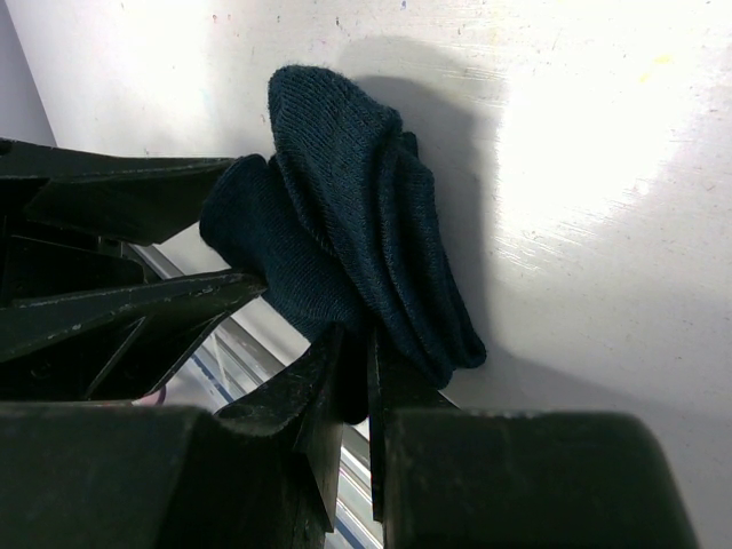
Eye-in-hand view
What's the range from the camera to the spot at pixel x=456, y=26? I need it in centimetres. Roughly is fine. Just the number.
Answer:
9
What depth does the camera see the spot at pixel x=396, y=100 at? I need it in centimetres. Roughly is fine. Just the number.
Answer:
11
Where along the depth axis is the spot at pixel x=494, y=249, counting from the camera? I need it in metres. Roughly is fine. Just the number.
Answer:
0.10
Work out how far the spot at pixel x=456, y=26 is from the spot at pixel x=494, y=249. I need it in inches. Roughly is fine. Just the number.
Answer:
2
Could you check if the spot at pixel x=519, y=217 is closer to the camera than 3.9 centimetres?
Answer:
Nope.
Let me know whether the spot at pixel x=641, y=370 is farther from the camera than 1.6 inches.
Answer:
Yep.
